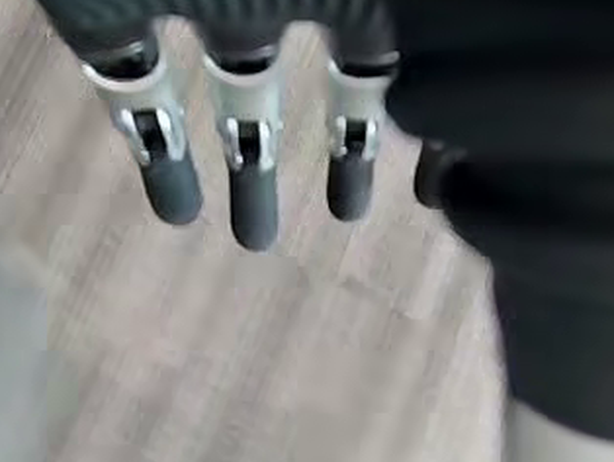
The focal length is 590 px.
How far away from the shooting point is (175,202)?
17.4 centimetres

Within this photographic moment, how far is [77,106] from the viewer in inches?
23.64

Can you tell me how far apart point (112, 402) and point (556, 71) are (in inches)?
22.50

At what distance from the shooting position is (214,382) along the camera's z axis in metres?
0.596

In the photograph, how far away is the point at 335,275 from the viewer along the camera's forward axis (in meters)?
0.664

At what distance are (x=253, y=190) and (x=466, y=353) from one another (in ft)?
1.918

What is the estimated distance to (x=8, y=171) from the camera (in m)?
0.568

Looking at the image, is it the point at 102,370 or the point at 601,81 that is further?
the point at 102,370

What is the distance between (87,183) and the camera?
59.0 centimetres

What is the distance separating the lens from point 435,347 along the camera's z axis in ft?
2.278

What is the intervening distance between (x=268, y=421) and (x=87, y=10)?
0.563 m

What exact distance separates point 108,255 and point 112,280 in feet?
0.081

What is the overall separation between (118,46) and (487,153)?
0.081m

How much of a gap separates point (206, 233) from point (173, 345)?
0.119m

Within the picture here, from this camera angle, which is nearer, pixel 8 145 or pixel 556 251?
pixel 556 251

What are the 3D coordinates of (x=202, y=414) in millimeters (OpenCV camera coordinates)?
(-108, 186, 587)

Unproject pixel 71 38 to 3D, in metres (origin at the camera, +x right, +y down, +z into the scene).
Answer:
(-0.041, -0.032, 0.112)

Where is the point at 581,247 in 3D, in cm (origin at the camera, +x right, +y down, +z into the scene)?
(2.8, 0.2, 6.2)

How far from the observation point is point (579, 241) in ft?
0.204

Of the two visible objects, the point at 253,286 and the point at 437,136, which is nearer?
the point at 437,136

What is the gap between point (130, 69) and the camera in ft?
0.434
